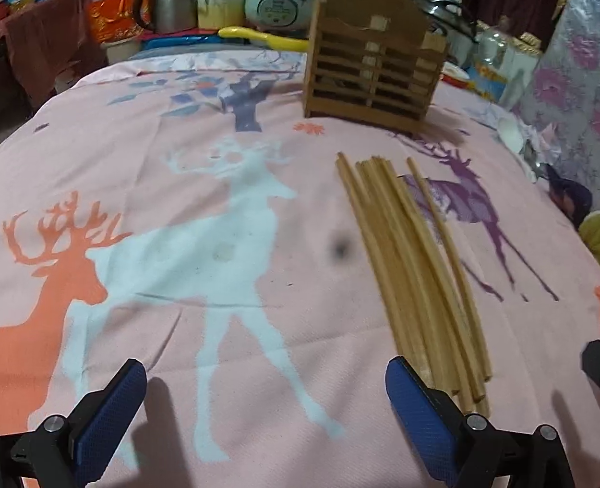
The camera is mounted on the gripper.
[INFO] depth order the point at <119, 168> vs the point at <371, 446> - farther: the point at <119, 168>
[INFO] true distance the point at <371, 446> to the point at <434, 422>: 50 millimetres
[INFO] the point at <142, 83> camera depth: 342 millimetres
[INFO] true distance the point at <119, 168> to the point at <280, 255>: 148 millimetres
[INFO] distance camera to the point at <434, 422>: 71 millimetres
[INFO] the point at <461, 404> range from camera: 123 millimetres
